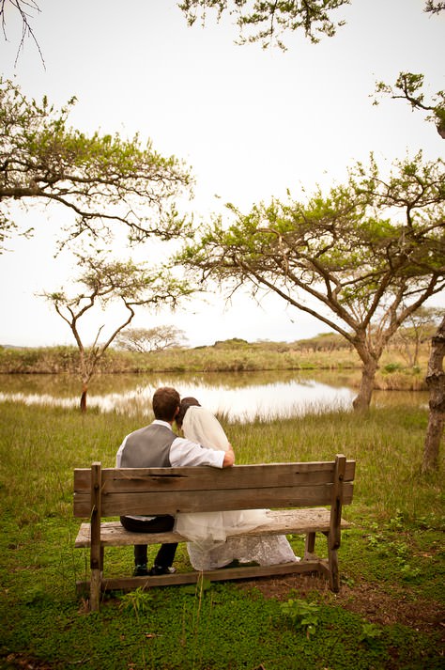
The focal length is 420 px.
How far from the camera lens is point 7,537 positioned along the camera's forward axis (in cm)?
463

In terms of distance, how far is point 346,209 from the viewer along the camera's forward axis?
36.6 ft

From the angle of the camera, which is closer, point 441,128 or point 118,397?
point 441,128

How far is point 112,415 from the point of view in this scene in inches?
507

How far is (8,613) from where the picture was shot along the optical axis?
3.08 metres

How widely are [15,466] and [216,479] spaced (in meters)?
5.21

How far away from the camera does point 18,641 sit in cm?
274

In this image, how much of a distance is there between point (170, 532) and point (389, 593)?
1898 millimetres

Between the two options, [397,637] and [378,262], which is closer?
[397,637]

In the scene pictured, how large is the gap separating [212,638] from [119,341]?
1681 inches

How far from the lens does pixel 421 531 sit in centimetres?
481

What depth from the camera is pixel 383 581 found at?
12.3 ft

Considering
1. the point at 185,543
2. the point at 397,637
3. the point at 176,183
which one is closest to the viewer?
the point at 397,637

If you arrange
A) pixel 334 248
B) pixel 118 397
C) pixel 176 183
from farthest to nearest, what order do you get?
pixel 118 397, pixel 334 248, pixel 176 183

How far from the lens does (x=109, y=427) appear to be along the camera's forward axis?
34.8ft

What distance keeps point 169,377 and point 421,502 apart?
1156 inches

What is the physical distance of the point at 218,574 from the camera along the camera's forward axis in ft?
11.2

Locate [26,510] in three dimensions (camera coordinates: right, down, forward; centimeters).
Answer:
(-244, 219, 529)

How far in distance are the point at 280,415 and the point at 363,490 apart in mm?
7518

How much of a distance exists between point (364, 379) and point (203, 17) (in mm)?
11818

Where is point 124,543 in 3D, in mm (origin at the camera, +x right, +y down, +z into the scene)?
(-713, 1514, 3086)

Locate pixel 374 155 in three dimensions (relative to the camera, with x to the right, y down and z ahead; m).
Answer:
(3.69, -4.37, 10.34)

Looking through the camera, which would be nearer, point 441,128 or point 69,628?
point 69,628
